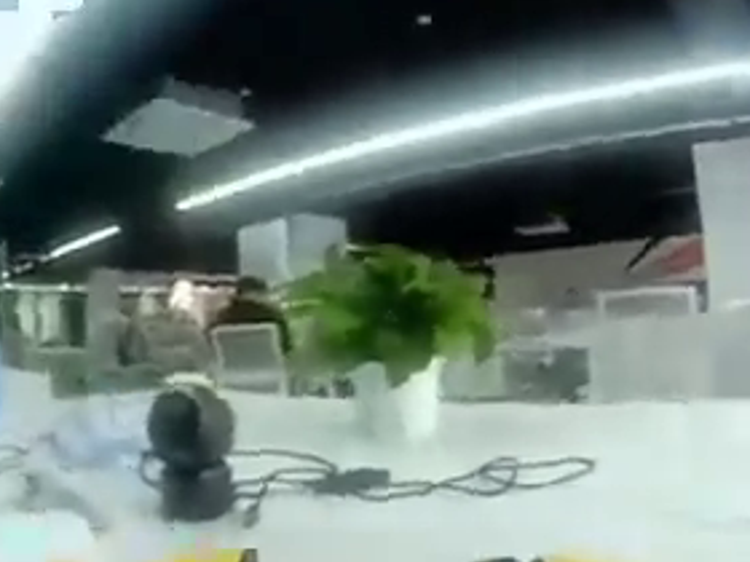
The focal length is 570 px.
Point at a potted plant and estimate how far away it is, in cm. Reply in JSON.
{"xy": [384, 311], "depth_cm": 89.0}
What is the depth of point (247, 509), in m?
0.543
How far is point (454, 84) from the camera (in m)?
3.980
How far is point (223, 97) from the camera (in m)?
3.952
